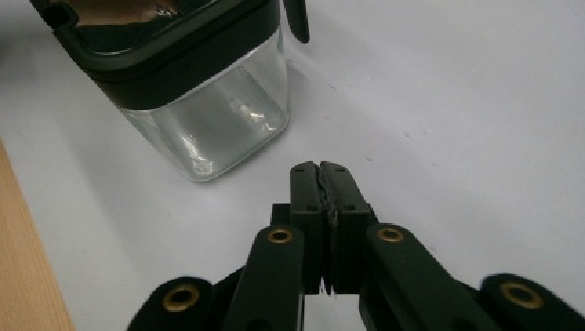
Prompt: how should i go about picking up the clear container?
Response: open the jaws first and grip it gently but firmly, since the clear sides look smooth and could slip.

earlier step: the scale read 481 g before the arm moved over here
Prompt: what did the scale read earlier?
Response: 481 g

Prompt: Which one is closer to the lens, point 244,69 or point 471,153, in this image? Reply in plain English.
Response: Point 244,69 is closer to the camera.

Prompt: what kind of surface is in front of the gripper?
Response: it's a flat white surface with a strip of light wood showing at the left edge.

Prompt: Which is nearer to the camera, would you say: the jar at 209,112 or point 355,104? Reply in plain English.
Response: Looks like the jar at 209,112.

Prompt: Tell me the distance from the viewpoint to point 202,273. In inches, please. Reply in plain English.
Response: About 6 in from the camera.

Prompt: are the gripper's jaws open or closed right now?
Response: closed, jaws together

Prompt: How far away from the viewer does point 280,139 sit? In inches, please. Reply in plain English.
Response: 7 in, roughly.

